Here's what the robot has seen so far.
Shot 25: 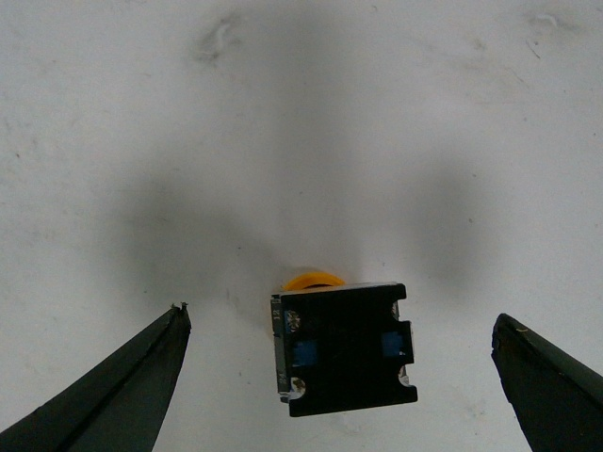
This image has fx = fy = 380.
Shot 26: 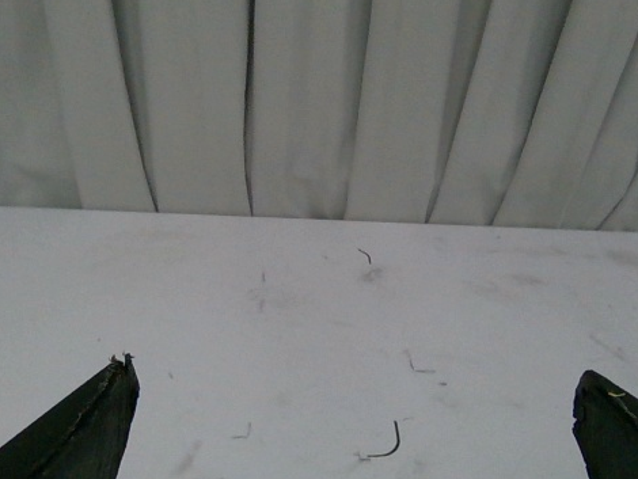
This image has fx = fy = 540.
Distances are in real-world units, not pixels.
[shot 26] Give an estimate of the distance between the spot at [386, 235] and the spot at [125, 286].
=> roughly 314 millimeters
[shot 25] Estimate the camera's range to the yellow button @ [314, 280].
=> Around 161 millimeters.
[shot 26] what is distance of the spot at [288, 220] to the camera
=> 696 millimeters from the camera.
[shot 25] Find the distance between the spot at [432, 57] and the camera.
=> Close to 182 millimeters.
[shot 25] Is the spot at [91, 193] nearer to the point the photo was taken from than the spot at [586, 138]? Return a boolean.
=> True
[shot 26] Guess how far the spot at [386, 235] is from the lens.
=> Its depth is about 676 millimeters.
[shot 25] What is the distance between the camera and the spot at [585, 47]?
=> 191 millimeters, roughly.
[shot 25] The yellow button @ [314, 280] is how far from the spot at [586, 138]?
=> Around 153 millimeters, point to point.
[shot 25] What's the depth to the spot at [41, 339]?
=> Around 151 millimeters.
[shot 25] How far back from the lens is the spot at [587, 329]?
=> It's 173 millimeters away.
